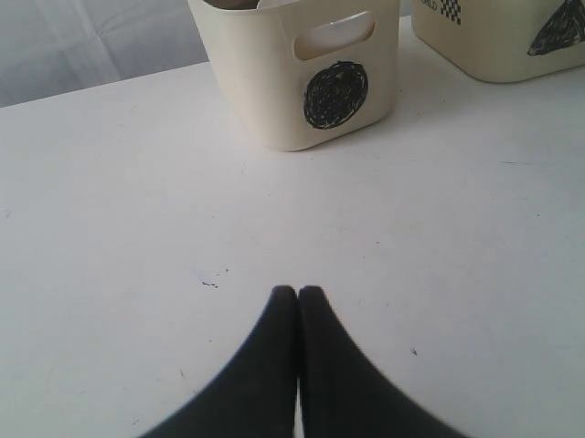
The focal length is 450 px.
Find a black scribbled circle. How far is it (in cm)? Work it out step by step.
Location: (335, 93)
Opposite edges: (304, 112), (366, 79)
Size in the image = sqrt((366 - 304)**2 + (112 - 79)**2) = 70 px
True size ~ 6.7 cm
Depth = focal length * true size / size in the image = 450 * 6.7 / 70 = 43.1 cm
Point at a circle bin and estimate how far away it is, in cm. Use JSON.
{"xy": [297, 98], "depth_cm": 40.7}
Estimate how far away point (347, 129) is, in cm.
45.4
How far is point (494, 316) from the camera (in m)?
0.271
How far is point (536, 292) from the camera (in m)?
0.279
